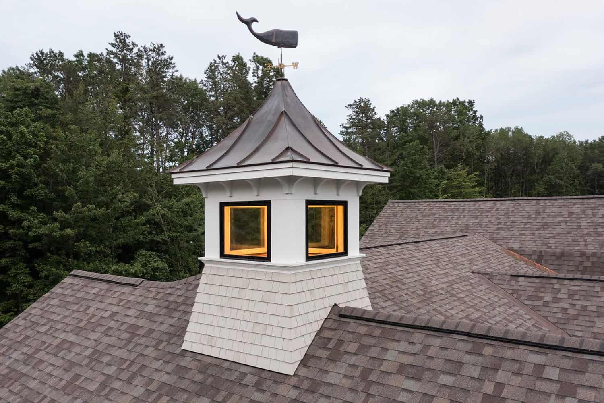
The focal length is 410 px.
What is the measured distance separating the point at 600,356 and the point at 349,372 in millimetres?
2217

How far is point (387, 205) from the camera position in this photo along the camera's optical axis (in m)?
19.1

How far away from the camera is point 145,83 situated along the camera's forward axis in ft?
104

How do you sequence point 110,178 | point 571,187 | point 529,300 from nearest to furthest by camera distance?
point 529,300
point 110,178
point 571,187

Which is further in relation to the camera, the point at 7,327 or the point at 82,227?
the point at 82,227

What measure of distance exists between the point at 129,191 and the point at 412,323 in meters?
19.1

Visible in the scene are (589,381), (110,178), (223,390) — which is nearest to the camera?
(589,381)

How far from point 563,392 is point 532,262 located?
1096 centimetres

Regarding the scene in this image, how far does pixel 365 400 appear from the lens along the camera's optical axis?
12.4ft

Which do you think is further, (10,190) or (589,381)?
(10,190)

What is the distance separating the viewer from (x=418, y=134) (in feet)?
161

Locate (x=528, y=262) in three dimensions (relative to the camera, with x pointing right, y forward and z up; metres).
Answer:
(7.09, 12.68, -1.91)

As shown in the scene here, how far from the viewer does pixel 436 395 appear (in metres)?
3.58

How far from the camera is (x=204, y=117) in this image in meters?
36.7

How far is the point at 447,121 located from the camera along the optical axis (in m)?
48.6

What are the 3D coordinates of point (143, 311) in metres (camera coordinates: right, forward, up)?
(-2.60, 6.64, -1.80)

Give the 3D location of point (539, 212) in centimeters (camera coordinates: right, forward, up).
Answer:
(901, 1541, -41)

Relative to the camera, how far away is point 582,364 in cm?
343

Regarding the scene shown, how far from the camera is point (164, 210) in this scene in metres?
21.0

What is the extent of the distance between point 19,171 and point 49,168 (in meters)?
1.13

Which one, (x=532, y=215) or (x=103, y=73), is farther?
(x=103, y=73)

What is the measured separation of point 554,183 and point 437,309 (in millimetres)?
48114

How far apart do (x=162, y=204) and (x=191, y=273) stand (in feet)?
13.5
